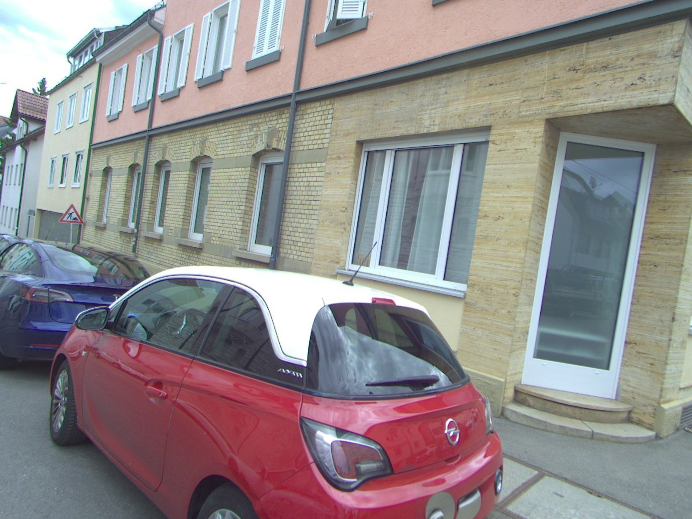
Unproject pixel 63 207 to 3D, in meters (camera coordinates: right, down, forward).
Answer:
(-13.12, -2.30, 20.11)

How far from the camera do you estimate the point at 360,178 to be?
6775 mm

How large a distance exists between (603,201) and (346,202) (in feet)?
11.5

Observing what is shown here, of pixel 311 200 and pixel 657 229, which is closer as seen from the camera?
pixel 657 229

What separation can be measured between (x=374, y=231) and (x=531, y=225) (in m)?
2.62

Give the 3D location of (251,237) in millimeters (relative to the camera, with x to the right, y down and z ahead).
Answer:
(-1961, -444, 8972)

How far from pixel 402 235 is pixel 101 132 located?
15114mm

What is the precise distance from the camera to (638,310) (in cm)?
482

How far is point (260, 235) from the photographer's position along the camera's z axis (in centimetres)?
902

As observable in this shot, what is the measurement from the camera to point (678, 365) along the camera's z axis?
4747mm

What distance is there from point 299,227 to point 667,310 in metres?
5.32

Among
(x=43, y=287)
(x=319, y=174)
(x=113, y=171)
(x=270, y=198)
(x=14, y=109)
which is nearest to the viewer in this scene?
(x=43, y=287)

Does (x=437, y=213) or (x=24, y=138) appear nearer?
(x=437, y=213)

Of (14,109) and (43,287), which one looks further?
(14,109)

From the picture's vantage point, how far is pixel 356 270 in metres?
6.75

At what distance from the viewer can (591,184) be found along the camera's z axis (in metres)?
4.94

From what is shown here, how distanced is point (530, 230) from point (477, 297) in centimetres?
94

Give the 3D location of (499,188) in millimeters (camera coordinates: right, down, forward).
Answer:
(1783, -787, 4931)

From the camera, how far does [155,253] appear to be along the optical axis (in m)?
11.9

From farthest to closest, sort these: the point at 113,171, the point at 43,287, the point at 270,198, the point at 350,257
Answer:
the point at 113,171 > the point at 270,198 > the point at 350,257 > the point at 43,287

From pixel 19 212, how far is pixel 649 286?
33.2 meters

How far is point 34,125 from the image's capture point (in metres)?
29.3

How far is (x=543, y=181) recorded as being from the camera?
4.69 metres
